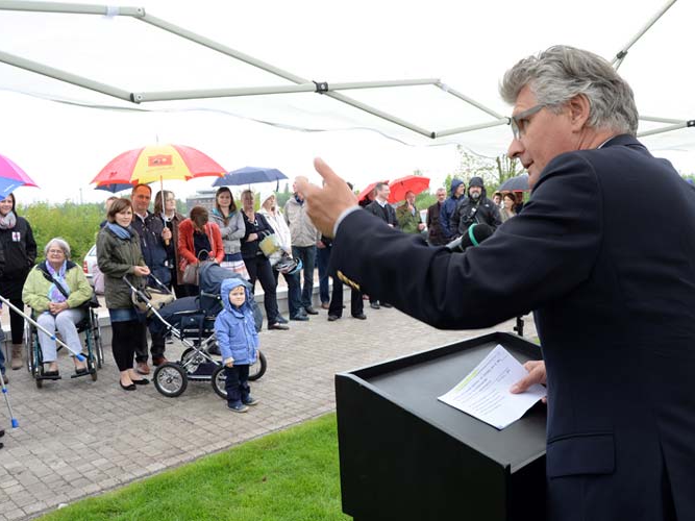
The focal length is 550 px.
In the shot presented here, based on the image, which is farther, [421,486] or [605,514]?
[421,486]

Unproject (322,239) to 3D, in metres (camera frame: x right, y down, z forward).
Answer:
(-0.46, -0.39, 10.05)

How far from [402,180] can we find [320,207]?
10290 millimetres

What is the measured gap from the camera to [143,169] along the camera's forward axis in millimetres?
6424

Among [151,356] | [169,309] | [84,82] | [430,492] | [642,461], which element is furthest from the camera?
[151,356]

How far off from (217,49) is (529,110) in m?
2.22

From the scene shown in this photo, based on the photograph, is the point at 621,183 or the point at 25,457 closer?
the point at 621,183

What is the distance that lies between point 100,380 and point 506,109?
5.53 m

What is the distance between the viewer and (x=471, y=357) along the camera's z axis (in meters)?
2.12

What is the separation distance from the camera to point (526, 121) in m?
1.44

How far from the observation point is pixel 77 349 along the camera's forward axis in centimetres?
650

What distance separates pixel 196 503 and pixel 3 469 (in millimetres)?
1877

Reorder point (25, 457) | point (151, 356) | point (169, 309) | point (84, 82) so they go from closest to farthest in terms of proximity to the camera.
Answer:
point (84, 82)
point (25, 457)
point (169, 309)
point (151, 356)

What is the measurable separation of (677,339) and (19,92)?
3394 mm

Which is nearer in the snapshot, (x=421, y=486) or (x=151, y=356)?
(x=421, y=486)

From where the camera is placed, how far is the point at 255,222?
891 centimetres

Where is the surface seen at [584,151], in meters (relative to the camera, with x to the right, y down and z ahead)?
(0.53, -0.25, 1.23)

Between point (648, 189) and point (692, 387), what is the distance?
439 millimetres

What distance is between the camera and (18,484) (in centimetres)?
412

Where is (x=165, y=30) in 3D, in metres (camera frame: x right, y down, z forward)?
(-0.96, -1.21, 2.90)

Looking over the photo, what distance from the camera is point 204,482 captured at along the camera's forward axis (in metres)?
3.92

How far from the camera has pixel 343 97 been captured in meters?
3.89

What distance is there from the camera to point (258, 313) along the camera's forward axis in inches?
245
